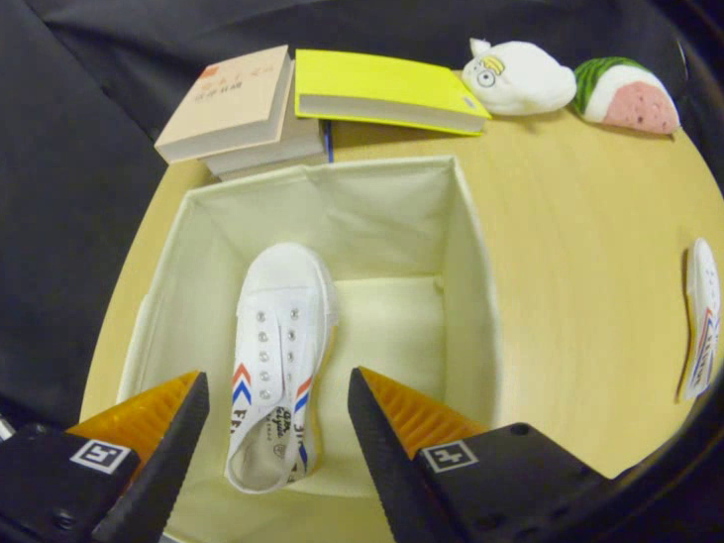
Next: point (355,362) or the white plush toy at (517,78), which is closer to the camera? point (355,362)
The white plush toy at (517,78) is how far from the open storage box at (195,229)? No need to be exact. 47 centimeters
I'm trying to figure out how much farther back point (511,98) is than the open storage box at (195,229). Any idea? No need to be exact. 16 centimeters
Can you tell if point (51,364) is closer to the camera than point (362,269)? Yes or no? no
Work out how far point (520,144) is from the camera's viewpoint. No need to be exact. 39 centimeters
Compared with point (51,260), is the yellow notebook at (383,85) farther from the camera? Yes or no? no
